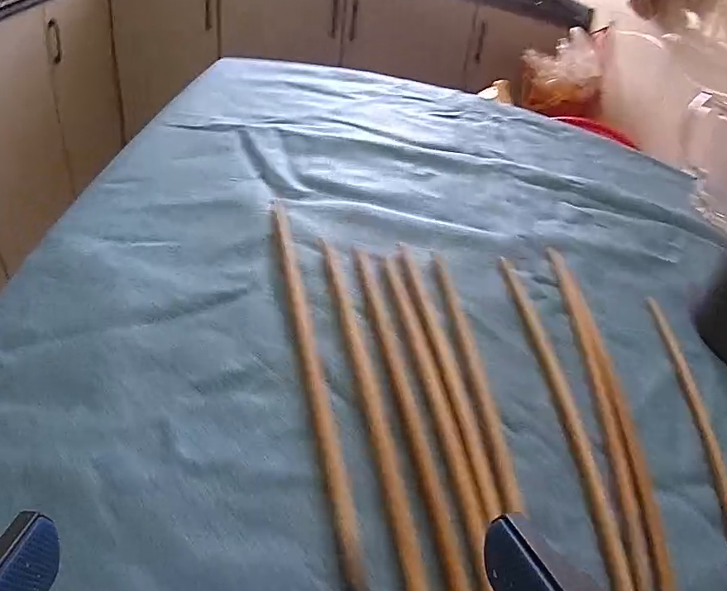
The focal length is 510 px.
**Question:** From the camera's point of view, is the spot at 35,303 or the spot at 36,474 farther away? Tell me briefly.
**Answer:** The farther one is the spot at 35,303.

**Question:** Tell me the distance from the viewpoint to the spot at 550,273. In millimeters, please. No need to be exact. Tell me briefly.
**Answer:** About 327 mm.

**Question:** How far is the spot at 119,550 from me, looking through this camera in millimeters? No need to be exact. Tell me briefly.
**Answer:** The camera is 147 mm from the spot at 119,550.

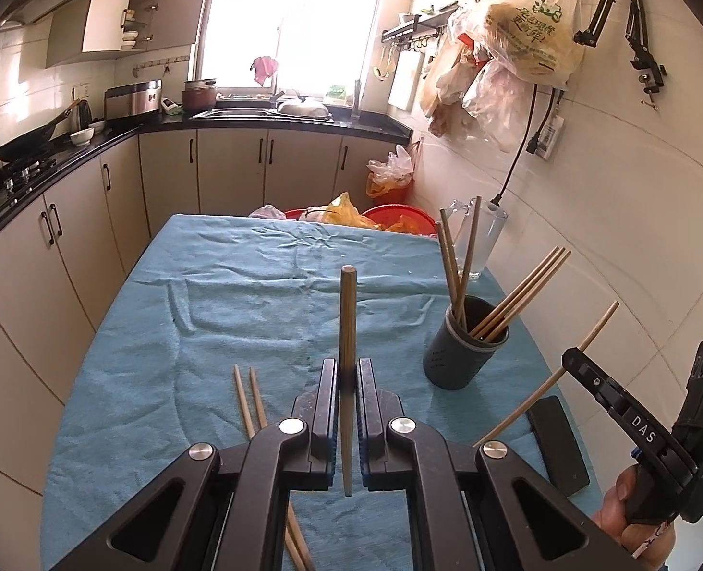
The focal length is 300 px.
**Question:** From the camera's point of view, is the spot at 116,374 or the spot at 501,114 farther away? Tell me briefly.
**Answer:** The farther one is the spot at 501,114.

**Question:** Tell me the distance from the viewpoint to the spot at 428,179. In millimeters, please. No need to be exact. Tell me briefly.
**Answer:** About 1178 mm.

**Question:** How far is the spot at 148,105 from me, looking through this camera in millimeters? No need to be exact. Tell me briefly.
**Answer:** The camera is 1046 mm from the spot at 148,105.

